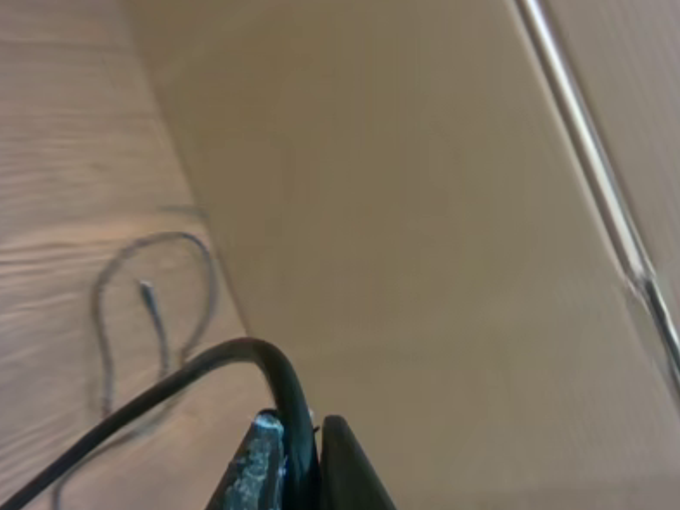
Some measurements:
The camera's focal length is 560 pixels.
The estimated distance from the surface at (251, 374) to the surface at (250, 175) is 0.235 m.
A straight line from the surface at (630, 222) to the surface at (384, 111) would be 0.228 m long.
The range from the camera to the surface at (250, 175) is 0.630 m.
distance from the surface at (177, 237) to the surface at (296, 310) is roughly 0.161 m
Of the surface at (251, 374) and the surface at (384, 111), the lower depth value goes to the surface at (384, 111).
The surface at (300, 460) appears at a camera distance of 0.076 m.
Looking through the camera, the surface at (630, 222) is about 0.435 m away.
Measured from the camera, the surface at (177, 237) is 0.640 m away.
